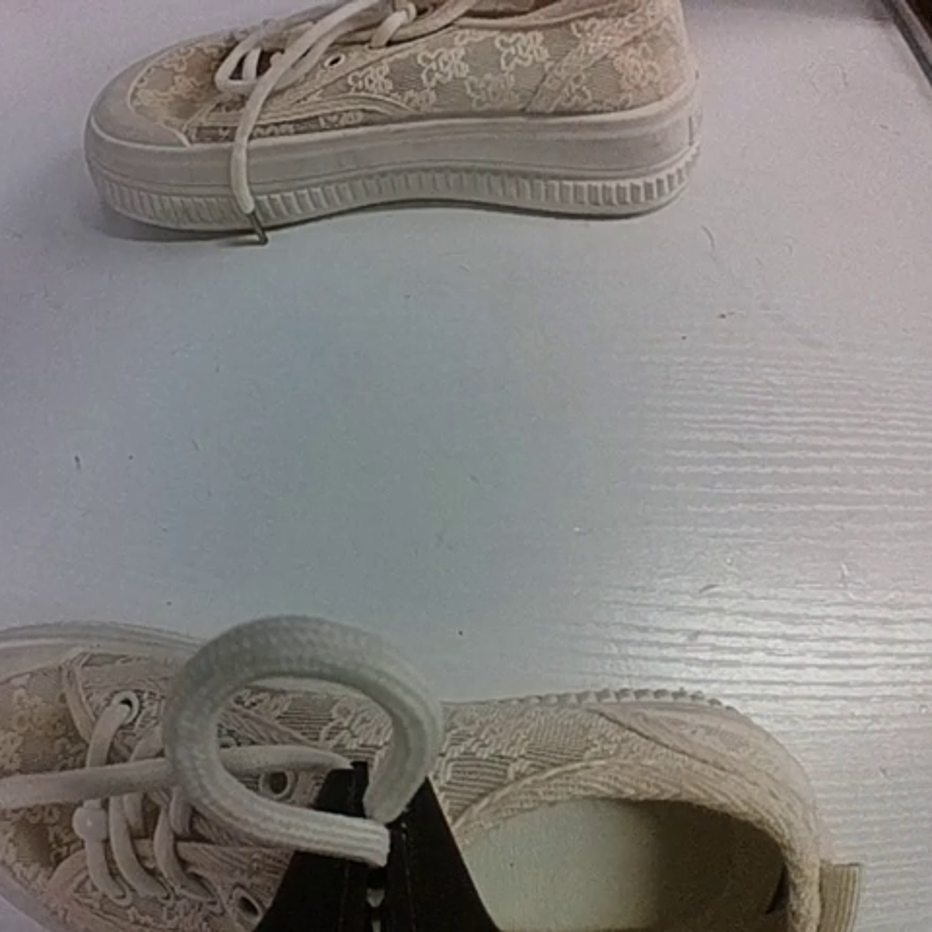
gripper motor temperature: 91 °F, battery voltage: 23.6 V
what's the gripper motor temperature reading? 91 °F
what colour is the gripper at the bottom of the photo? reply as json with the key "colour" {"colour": "black"}
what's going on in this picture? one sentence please a black gripper holds a looped white lace over one of two beige patterned lace-up shoes lying on a white surface.
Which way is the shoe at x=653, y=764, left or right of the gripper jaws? right
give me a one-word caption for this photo sneakers
